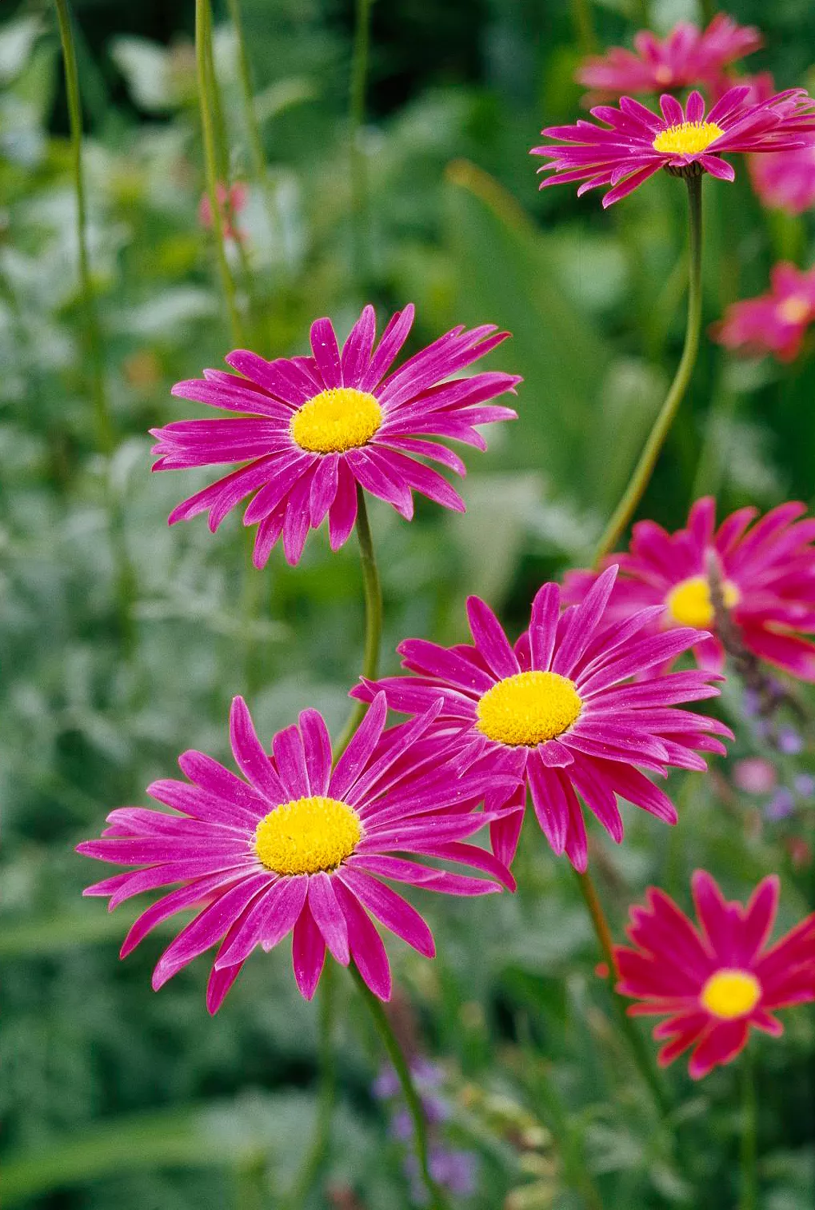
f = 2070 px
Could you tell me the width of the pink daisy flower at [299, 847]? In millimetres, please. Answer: 67 mm.
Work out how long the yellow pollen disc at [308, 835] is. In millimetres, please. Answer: 18 mm.
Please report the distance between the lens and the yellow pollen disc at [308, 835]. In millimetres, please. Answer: 338 mm.
